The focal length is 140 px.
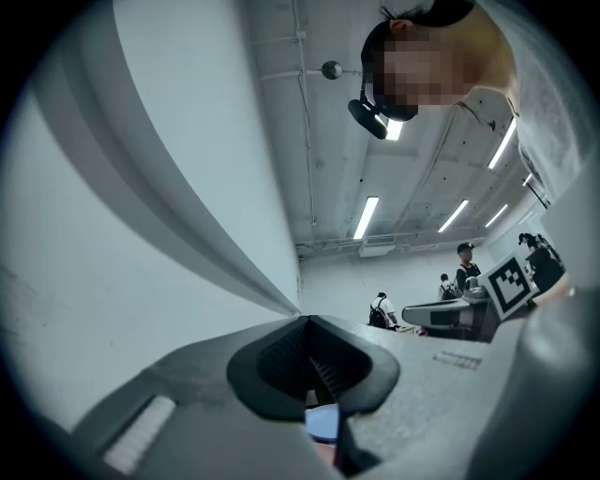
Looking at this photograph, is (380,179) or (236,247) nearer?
(236,247)

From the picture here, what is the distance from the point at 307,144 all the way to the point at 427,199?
356.4 cm

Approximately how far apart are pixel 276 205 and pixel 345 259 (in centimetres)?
305.6

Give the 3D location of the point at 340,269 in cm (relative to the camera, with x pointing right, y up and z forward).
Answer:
(106.7, -78.7, 391.8)

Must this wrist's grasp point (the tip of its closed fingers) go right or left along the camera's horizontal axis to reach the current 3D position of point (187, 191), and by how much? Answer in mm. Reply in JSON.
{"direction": "left", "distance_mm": 370}

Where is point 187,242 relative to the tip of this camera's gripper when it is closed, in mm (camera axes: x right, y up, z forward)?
(-482, 52, 369)

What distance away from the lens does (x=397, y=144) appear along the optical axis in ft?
6.056

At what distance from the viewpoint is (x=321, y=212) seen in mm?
2936

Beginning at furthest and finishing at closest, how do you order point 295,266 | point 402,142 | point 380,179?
point 295,266 > point 380,179 > point 402,142

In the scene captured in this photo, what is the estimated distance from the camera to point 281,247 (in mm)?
1722

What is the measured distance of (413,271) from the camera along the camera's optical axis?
3.610 m

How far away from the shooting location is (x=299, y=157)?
180.5cm

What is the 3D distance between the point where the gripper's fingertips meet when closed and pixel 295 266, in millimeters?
3049

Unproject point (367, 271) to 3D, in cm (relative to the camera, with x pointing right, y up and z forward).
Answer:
(182.2, -84.3, 380.1)

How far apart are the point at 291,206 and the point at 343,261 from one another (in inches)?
94.43

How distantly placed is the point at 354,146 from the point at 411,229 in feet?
11.829

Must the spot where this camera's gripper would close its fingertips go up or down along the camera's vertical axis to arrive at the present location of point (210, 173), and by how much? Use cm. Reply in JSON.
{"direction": "up", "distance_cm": 30.8}

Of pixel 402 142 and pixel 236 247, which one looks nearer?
pixel 236 247

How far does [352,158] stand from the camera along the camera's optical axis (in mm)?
2014

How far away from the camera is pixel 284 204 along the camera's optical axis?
2.298 metres

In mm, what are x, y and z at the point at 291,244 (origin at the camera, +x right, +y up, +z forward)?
(-238, -41, 2700)

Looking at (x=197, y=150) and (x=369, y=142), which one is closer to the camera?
(x=197, y=150)

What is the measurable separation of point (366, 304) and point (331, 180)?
309.5 cm

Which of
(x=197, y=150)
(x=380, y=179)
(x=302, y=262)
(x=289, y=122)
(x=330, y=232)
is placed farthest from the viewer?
(x=302, y=262)

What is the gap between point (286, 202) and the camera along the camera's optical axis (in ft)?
8.070

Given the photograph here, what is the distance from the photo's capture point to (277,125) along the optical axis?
1.418 m

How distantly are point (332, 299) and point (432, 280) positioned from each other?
324.1 centimetres
